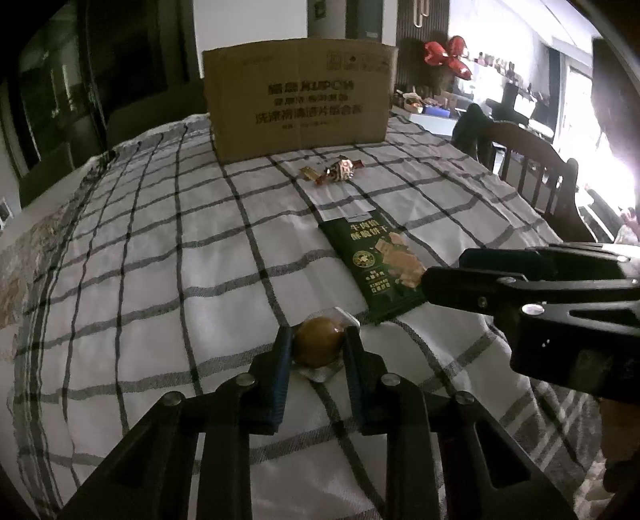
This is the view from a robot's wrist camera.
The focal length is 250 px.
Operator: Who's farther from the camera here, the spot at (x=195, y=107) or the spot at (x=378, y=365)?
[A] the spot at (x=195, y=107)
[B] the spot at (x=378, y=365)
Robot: [A] the spot at (x=195, y=107)
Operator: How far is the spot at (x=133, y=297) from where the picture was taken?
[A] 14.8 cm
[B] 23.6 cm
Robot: [A] 14.8 cm
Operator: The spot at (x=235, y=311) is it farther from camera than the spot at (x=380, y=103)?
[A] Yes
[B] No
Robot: [B] No
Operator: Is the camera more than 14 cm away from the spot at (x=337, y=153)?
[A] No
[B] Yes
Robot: [B] Yes
